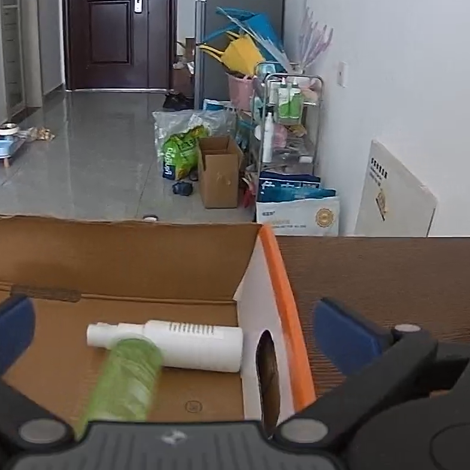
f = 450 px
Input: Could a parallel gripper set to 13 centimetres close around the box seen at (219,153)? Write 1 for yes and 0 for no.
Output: 0
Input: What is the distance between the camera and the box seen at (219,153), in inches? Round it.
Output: 87 inches
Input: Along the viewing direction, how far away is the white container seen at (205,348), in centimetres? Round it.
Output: 25 centimetres
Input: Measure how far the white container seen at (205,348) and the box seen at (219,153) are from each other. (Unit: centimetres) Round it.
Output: 200 centimetres
